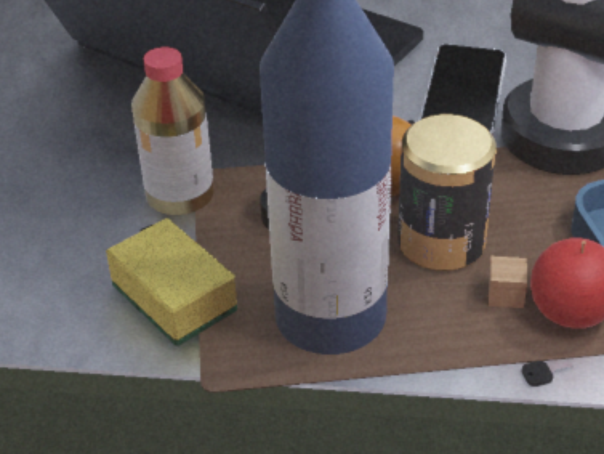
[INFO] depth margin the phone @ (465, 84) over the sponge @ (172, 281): 24 cm
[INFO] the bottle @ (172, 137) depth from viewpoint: 94 cm
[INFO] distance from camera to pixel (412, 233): 92 cm
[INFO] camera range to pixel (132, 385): 87 cm
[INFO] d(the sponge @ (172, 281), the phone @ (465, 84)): 40 cm
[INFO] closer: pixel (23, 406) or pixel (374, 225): pixel (374, 225)
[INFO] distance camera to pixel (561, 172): 101 cm
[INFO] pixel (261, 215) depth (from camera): 98 cm
